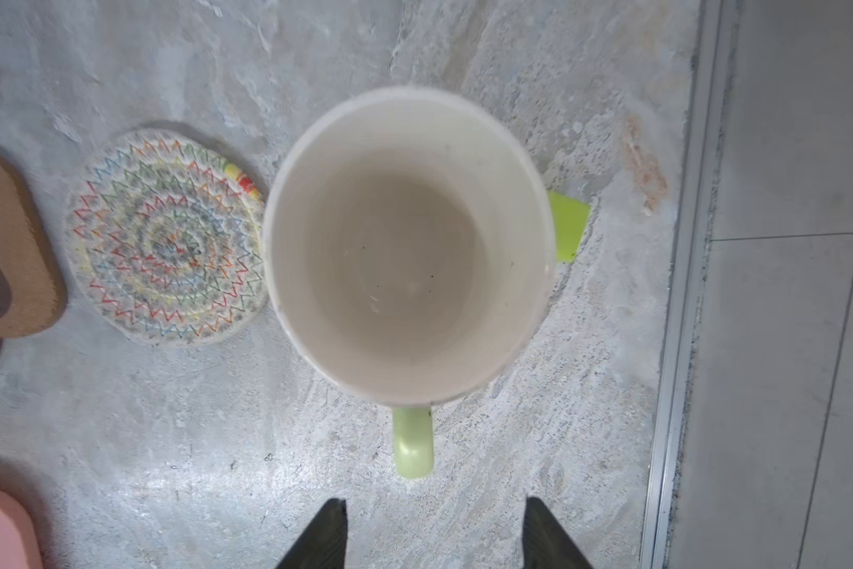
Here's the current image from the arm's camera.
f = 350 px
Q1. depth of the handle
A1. Looks like 12 cm.

